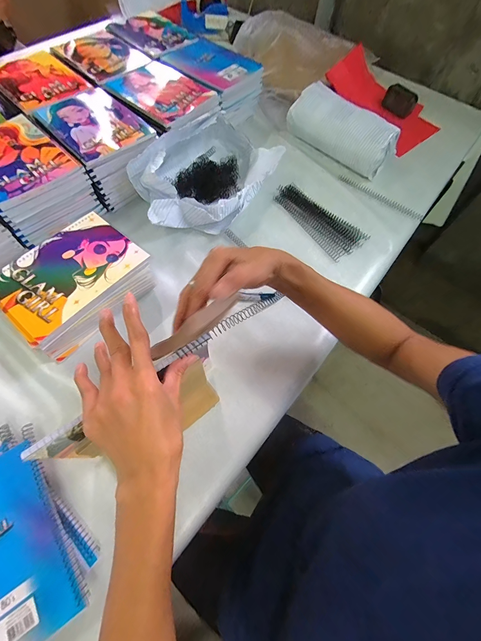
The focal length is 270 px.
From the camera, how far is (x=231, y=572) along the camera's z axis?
467 millimetres

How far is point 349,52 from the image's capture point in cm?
77.8

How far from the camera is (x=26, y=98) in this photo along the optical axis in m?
0.554

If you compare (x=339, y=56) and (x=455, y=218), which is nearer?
(x=339, y=56)

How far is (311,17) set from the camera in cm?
99.4

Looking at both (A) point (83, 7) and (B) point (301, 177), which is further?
(A) point (83, 7)

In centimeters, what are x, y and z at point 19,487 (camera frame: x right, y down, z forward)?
(-26.8, 20.3, 33.0)

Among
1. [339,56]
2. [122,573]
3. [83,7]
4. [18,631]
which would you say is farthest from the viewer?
[83,7]

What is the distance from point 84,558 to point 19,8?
185.7 cm

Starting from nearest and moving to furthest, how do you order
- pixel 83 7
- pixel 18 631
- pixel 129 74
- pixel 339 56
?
pixel 18 631, pixel 129 74, pixel 339 56, pixel 83 7

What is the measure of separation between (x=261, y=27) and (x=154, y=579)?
3.647ft

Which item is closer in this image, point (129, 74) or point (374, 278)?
point (374, 278)

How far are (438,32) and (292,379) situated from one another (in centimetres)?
109.3

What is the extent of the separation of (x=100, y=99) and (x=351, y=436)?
4.730 ft

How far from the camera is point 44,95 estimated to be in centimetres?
56.0

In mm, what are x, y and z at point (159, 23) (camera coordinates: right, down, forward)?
(-217, -795, 726)

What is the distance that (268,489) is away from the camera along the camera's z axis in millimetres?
541

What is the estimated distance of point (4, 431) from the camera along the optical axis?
0.370m

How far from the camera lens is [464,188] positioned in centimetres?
104.9

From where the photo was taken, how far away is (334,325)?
376mm

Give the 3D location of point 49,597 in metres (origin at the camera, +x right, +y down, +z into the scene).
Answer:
(-0.201, 0.291, 0.286)

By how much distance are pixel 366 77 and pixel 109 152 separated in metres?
0.810

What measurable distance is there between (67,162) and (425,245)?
4.771 feet
